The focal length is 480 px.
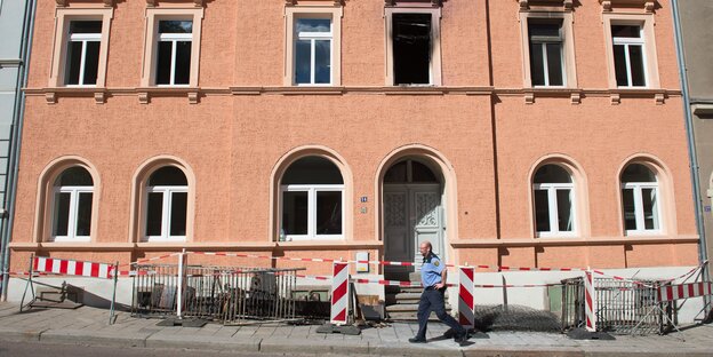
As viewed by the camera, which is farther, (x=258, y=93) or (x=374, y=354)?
(x=258, y=93)

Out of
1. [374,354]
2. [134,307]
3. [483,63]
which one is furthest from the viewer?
[483,63]

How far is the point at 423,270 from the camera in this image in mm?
7922

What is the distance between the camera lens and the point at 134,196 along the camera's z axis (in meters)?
10.8

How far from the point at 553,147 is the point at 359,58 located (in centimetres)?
501

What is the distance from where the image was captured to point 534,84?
38.8 ft

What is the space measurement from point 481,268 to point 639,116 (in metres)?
5.42

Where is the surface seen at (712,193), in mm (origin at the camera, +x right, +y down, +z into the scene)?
(8388, 364, 11312)

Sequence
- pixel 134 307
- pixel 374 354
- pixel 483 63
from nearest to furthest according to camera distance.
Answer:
pixel 374 354 < pixel 134 307 < pixel 483 63

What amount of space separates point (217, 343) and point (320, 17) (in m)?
7.79

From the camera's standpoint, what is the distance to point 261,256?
10461 millimetres

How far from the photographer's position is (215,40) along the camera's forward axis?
11.4 metres

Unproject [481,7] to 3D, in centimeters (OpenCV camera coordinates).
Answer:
(300, -410, 1152)

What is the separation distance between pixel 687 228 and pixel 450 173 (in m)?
5.82

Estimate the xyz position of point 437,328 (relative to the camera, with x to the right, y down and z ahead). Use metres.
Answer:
(1.52, 2.84, 9.06)

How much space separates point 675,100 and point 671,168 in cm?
171

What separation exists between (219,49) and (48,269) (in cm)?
598

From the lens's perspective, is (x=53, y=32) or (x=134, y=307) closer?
(x=134, y=307)

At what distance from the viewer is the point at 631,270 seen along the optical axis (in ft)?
35.8

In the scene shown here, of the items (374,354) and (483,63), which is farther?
(483,63)

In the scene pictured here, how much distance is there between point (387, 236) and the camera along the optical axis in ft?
37.6

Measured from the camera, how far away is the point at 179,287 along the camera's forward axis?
8.81 metres

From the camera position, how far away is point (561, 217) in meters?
11.5
